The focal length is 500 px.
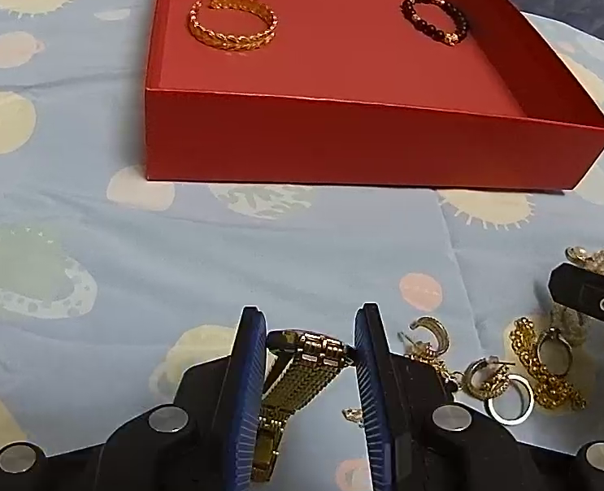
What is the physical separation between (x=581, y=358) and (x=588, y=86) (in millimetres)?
287

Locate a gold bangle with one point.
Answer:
(232, 22)

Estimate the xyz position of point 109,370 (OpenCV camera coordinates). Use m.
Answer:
(-0.065, 0.043, 0.158)

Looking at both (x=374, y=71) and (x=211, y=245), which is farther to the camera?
(x=374, y=71)

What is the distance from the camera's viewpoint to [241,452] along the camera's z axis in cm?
8.0

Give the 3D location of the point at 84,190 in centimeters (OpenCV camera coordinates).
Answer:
(-9.2, -2.2, 19.8)

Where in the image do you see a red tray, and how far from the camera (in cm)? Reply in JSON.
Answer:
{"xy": [377, 149], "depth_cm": 21.6}

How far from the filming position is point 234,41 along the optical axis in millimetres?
275

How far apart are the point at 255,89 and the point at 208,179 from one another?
2.96 inches

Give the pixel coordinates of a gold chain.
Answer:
(544, 367)

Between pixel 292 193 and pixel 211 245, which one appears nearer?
pixel 211 245

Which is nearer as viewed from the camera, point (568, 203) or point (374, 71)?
point (568, 203)

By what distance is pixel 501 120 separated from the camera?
0.695 feet

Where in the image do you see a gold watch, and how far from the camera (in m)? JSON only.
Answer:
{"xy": [305, 367], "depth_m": 0.127}

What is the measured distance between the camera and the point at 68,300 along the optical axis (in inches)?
6.64

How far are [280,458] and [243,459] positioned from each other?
0.266 feet

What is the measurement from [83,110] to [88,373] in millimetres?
134

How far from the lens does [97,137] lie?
21.7cm

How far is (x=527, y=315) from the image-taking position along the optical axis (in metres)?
0.213

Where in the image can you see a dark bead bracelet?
[435,19]

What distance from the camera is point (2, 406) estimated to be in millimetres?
140

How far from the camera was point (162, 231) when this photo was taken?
0.196 meters
